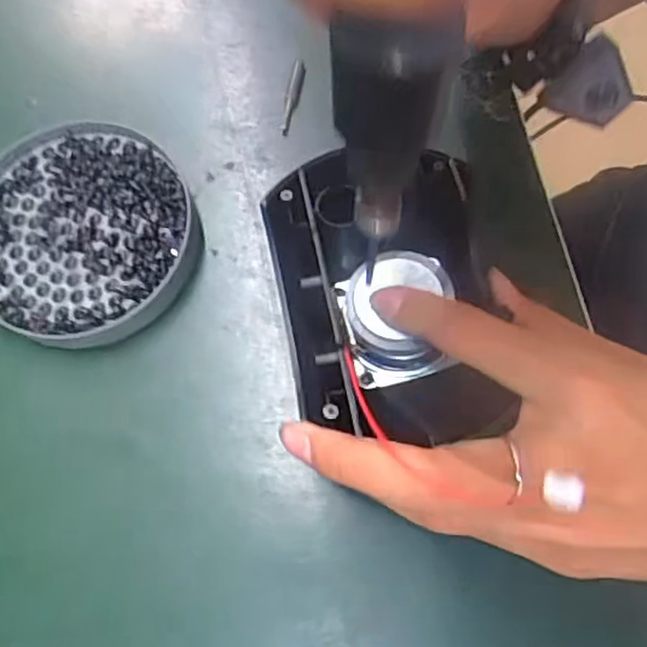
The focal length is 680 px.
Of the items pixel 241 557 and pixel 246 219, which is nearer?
pixel 241 557

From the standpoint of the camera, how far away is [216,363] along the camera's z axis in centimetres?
32.9

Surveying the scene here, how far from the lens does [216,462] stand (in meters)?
0.316

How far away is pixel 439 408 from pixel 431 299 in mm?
50

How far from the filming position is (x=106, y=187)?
34.2 centimetres

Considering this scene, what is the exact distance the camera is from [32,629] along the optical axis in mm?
294

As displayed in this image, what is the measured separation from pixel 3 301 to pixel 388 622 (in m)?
0.231

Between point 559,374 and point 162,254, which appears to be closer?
point 559,374

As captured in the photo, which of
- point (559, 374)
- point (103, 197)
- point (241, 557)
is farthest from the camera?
point (103, 197)

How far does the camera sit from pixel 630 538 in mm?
219

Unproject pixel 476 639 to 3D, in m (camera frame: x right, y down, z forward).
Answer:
(0.062, 0.128, 0.284)

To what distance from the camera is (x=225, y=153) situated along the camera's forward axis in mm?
359

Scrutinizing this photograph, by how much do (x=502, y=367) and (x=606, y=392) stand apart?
3.3cm

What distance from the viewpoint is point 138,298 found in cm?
32.3

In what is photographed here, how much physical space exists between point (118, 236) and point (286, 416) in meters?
0.122

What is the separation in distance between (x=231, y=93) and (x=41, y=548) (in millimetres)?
246

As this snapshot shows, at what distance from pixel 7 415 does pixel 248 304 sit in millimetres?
124

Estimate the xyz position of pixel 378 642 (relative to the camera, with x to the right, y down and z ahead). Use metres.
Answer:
(0.022, 0.132, 0.289)

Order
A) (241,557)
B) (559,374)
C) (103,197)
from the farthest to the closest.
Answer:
1. (103,197)
2. (241,557)
3. (559,374)

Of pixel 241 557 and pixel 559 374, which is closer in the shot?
pixel 559 374

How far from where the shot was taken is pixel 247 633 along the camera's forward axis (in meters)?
0.294

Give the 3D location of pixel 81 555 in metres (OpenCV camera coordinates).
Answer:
(-0.107, 0.102, 0.305)

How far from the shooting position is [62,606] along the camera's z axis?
11.70 inches
